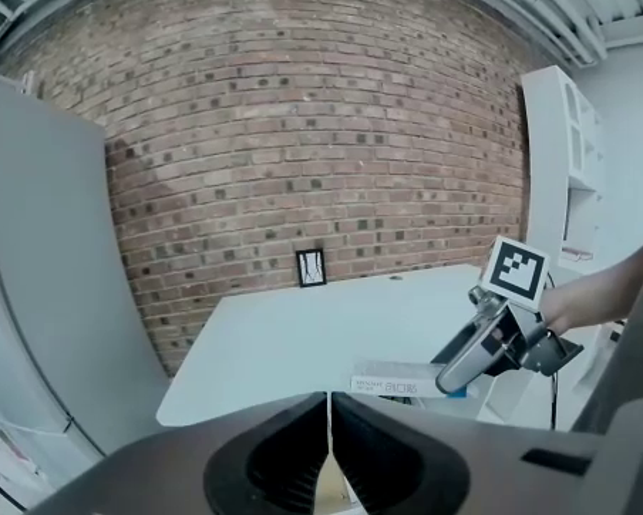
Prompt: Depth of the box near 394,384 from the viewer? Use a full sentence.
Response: The box near 394,384 is at a depth of 19.8 centimeters.

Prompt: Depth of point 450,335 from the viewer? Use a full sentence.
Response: Point 450,335 is at a depth of 46.6 centimeters.

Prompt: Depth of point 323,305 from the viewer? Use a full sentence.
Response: Point 323,305 is at a depth of 70.6 centimeters.

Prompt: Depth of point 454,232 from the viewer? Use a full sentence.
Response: Point 454,232 is at a depth of 102.3 centimeters.

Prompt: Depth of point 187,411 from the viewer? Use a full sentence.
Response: Point 187,411 is at a depth of 29.2 centimeters.

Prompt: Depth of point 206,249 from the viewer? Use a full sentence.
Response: Point 206,249 is at a depth of 80.2 centimeters.

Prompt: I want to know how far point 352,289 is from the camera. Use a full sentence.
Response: The estimated depth of point 352,289 from the camera is 82.3 centimeters.

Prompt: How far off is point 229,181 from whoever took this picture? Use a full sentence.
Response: The range from the camera to point 229,181 is 77.3 centimeters.

